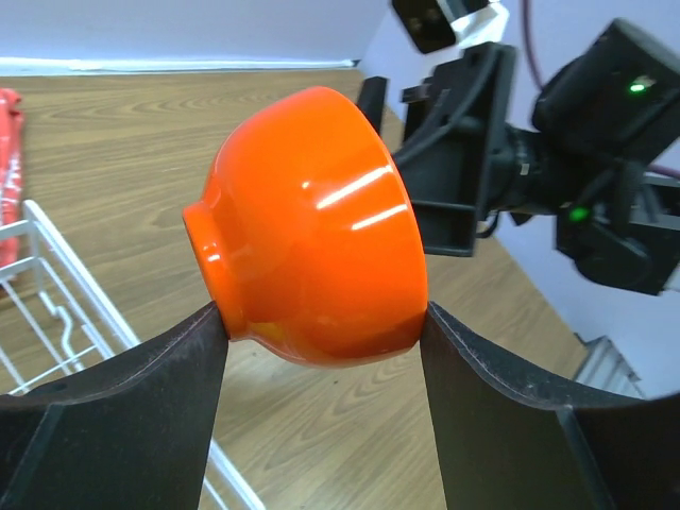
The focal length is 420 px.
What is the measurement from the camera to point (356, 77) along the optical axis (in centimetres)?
85.9

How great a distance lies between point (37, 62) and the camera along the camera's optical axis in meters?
0.505

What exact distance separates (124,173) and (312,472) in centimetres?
38.5

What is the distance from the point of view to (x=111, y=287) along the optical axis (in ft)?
1.319

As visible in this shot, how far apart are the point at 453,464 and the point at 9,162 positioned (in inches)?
18.52

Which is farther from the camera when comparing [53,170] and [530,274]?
[530,274]

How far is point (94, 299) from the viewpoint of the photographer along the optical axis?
28.3 centimetres

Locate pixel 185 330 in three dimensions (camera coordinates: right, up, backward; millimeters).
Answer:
(-43, -19, -114)

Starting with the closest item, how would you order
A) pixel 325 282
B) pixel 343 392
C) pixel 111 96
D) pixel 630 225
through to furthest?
pixel 325 282
pixel 630 225
pixel 343 392
pixel 111 96

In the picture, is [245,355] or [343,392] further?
[343,392]

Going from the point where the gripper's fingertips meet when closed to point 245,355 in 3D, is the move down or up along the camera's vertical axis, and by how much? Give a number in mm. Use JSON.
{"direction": "down", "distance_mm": 80}

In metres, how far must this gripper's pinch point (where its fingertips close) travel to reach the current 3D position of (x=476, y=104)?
0.127

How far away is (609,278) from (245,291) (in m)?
0.252

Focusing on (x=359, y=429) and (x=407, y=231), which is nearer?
(x=407, y=231)

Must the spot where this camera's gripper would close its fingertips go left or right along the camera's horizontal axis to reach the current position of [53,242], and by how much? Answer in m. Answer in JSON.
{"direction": "left", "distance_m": 0.195}

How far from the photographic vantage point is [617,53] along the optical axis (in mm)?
209

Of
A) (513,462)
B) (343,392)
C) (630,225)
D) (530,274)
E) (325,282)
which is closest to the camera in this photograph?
(513,462)

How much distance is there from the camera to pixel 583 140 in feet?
0.781

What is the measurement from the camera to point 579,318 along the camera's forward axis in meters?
0.772

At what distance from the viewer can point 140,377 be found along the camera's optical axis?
84mm

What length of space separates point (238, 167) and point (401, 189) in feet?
0.161

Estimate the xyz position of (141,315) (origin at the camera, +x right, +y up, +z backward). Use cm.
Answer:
(-19.5, -5.3, -40.2)

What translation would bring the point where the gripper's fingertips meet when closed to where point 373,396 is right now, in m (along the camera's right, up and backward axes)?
(0.042, -0.138, -0.326)

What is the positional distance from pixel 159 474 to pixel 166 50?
0.658 metres

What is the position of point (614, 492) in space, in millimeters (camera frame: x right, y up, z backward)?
(31, -27, -47)

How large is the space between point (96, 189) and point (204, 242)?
400mm

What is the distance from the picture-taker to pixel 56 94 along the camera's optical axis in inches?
19.27
